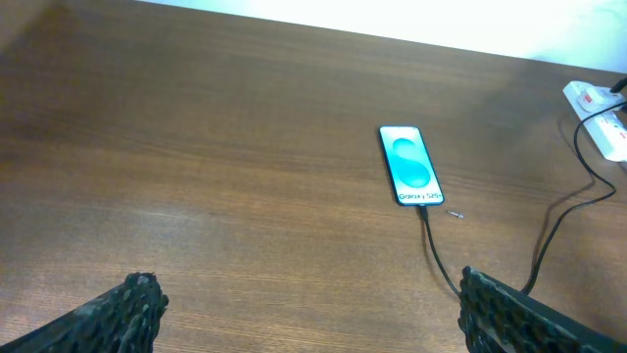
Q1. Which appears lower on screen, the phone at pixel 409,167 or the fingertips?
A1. The fingertips are lower in the image.

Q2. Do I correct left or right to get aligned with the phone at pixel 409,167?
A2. Right for the phone at pixel 409,167.

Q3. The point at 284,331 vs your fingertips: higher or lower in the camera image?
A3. In the camera image, the point at 284,331 appears lower than the fingertips.

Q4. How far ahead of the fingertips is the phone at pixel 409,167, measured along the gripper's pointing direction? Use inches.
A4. 15.6 in or so.

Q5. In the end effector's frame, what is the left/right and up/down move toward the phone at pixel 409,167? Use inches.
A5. The gripper should go 6.0 in right and 5.5 in down.

